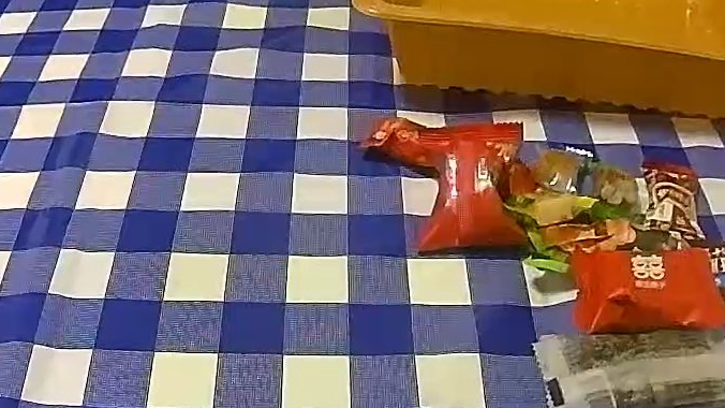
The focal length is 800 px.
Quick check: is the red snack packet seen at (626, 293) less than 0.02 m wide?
no
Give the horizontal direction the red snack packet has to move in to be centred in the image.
left
